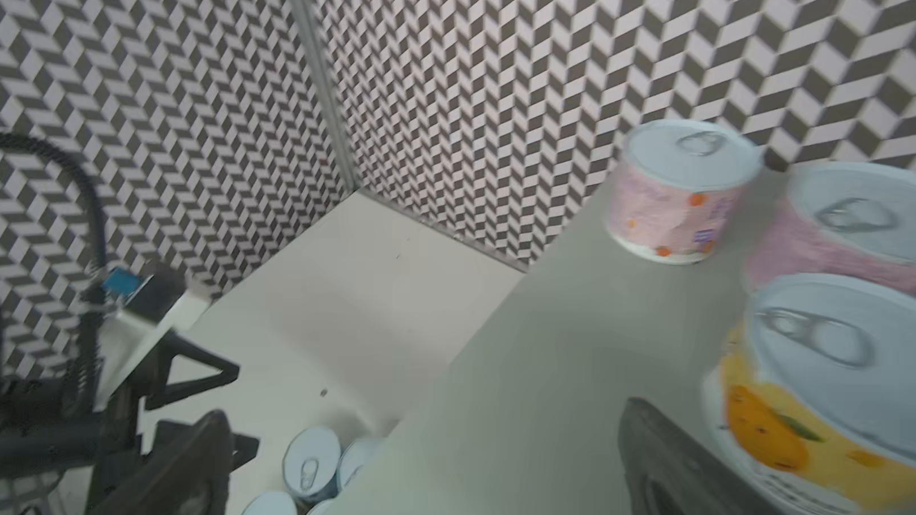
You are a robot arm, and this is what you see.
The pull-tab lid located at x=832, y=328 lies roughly 17.9 cm from the fingertips.
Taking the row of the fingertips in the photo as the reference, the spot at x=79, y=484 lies below it.
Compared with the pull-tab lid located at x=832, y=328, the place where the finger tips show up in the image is lower.
